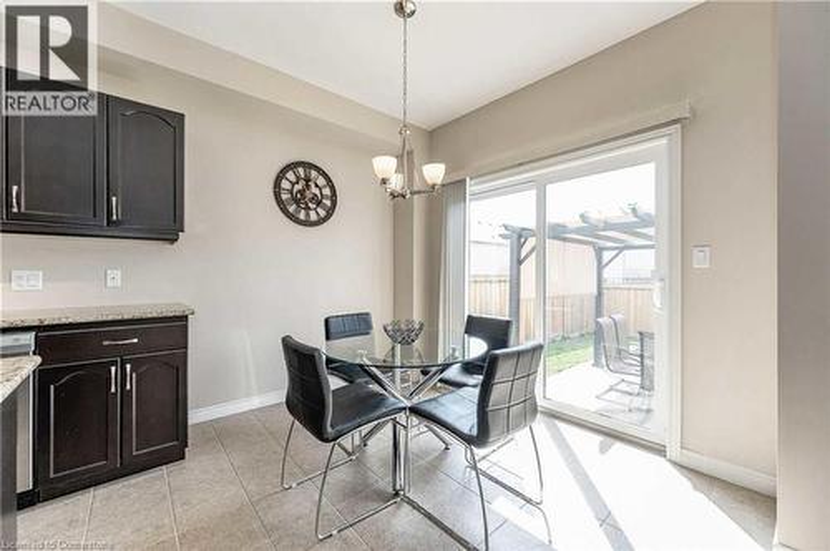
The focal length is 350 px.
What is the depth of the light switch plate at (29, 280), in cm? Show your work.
Opposite edges: (10, 280), (43, 280)
Real span ≈ 20.4 cm
Span in pixels = 43 - 10 = 33 px
Depth = focal length * real span / span in pixels = 350 * 20.4 / 33 = 216.4 cm
